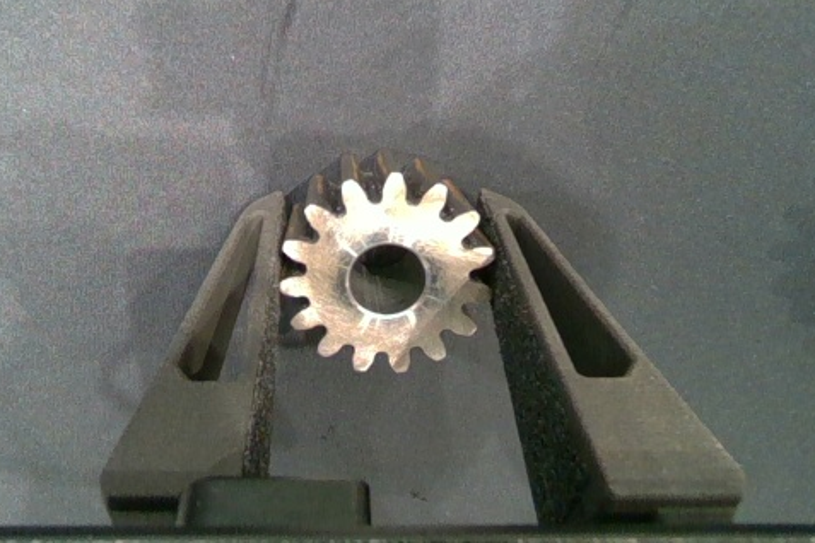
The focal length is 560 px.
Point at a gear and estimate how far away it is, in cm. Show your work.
Pixel: (385, 284)
Edges: (289, 257), (480, 266)
Size in pixels = √((480 - 289)² + (266 - 257)²) = 191 px
Physical size ≈ 3.5 cm
Distance from the camera = focal length × physical size / size in pixels = 560 × 3.5 / 191 = 10.3 cm
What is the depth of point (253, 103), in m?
0.118
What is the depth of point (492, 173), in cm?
12.3
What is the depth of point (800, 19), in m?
0.113
